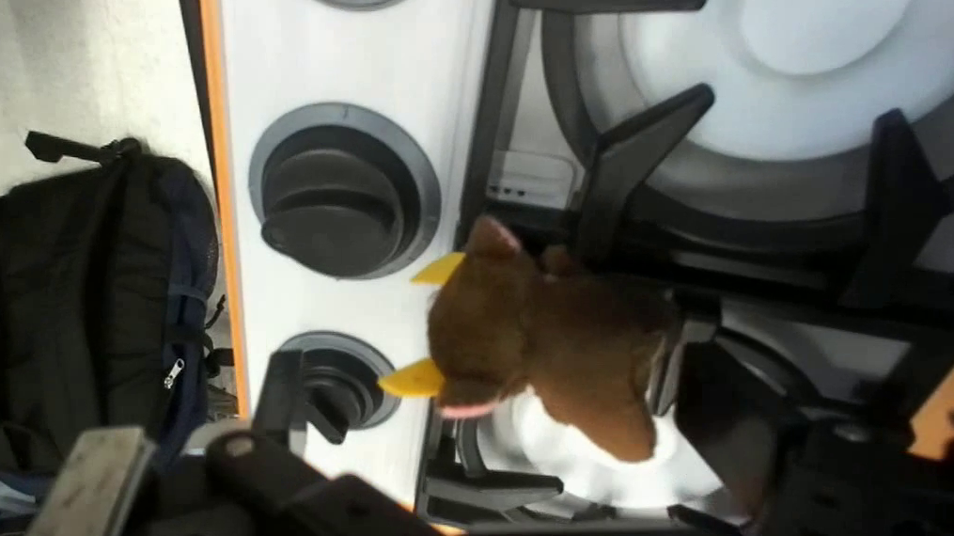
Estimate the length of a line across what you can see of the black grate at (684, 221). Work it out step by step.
Real size ≈ 14.8 cm
Edge pixels: (479, 99), (944, 377)
Size in the image = sqrt((944 - 479)^2 + (377 - 99)^2) = 542 px
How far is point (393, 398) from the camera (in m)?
0.243
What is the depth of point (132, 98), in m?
0.807
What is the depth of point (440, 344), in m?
0.173
